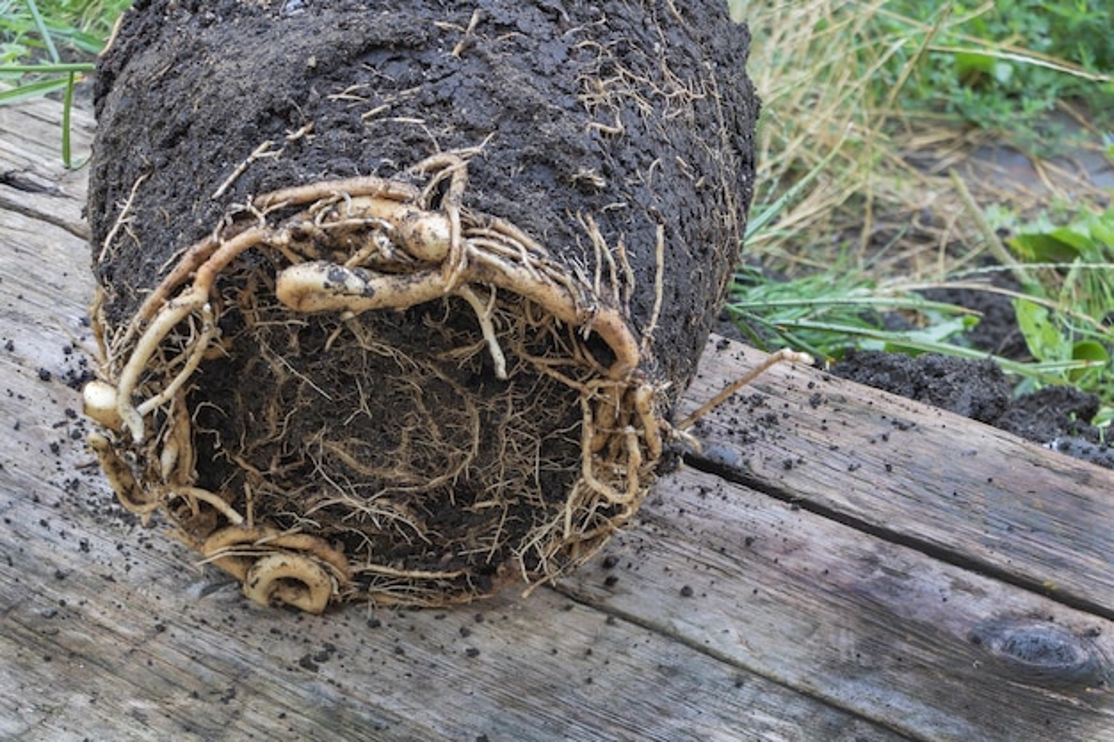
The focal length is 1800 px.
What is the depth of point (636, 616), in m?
0.753
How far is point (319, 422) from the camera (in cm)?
69.9
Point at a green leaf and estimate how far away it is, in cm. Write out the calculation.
Position in the image: (1043, 248)
Opposite edges: (1006, 242), (1077, 253)
Size in pixels = √((1077 − 1006)² + (253 − 242)²) = 72 px
True size ≈ 4.5 cm
Depth = focal length × true size / size in pixels = 1800 × 4.5 / 72 = 112.5 cm
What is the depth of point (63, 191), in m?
0.918
